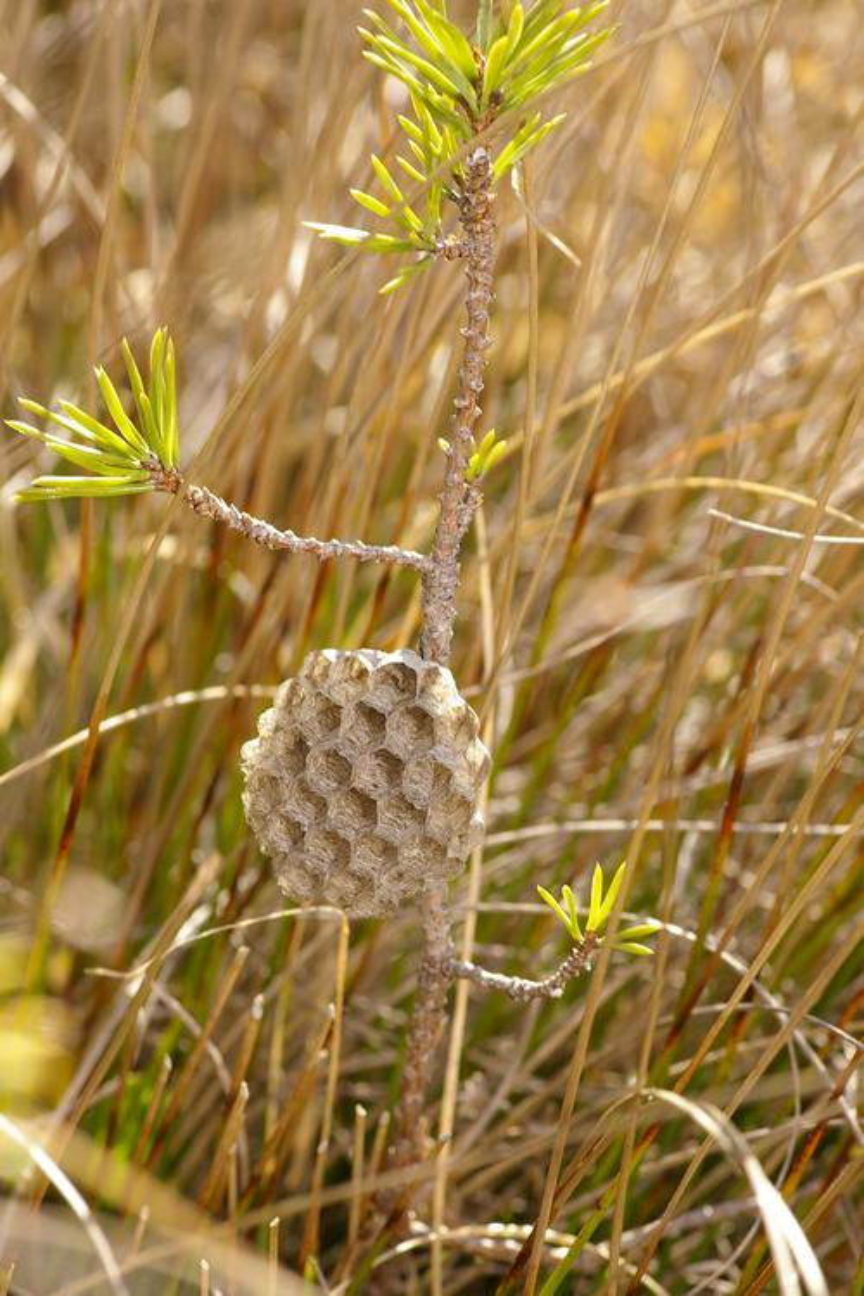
Can you estimate how wide the side branch at (273,534) actually is, in millimetres?
Answer:
It's about 3 millimetres across.
Give me the longest visible dimension of the side branch at (273,534). Measure in millimetres.
Answer:
Around 37 millimetres, longest side.
how long the thin woody stem at (441,640) in real life
Measure in millimetres.
Answer:
Estimated 147 millimetres.
